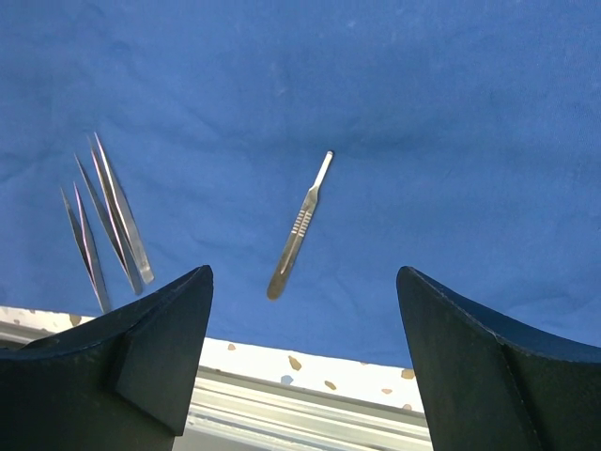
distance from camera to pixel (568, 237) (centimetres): 21.3
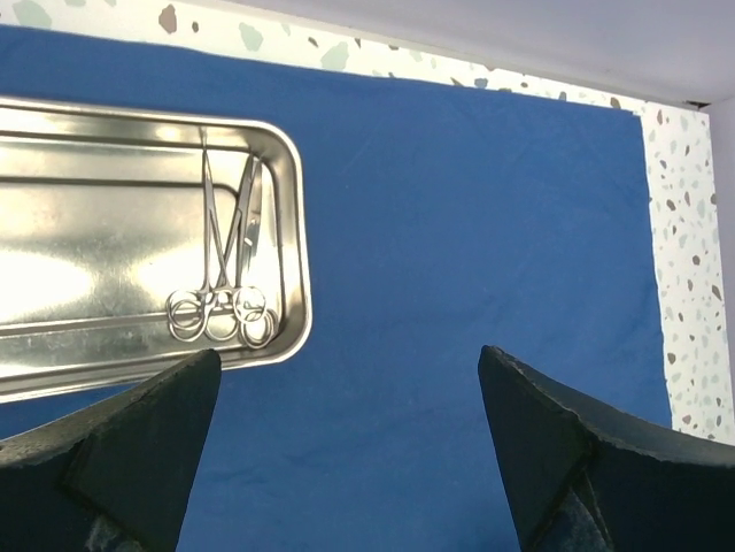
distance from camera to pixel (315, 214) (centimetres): 35.6
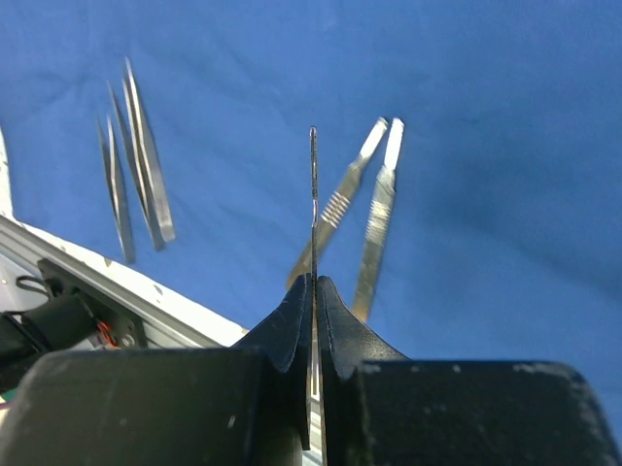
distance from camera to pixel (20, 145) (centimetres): 36.9
